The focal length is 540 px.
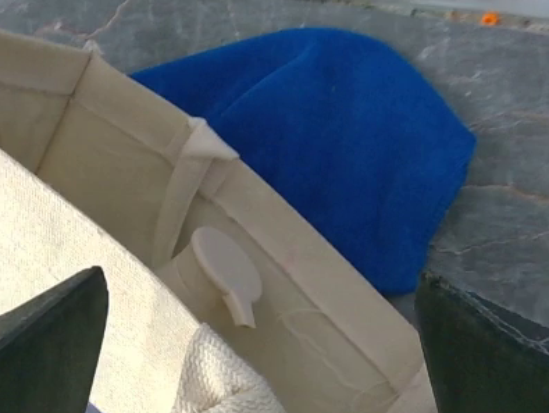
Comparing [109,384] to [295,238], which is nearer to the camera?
[109,384]

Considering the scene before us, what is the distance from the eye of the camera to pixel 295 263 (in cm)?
31.2

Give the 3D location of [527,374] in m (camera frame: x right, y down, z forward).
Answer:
(0.040, 0.027, 0.086)

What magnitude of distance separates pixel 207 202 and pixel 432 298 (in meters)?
0.202

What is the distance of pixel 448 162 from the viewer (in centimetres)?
28.1

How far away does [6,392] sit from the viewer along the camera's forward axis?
0.089 meters

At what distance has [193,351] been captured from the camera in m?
0.167

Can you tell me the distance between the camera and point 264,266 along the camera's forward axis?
0.319 metres

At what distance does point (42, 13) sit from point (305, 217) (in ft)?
0.869

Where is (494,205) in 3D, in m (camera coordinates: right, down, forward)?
(0.119, -0.001, 0.297)

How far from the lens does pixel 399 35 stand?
326 mm

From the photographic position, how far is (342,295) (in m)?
0.307

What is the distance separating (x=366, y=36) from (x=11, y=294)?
0.772ft

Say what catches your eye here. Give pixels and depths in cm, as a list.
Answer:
- blue cloth (335, 153): 31.3 cm

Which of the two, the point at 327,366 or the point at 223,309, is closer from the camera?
the point at 223,309

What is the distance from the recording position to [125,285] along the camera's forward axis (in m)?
0.180

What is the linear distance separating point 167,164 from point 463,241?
0.172m

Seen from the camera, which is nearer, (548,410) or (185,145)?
(548,410)
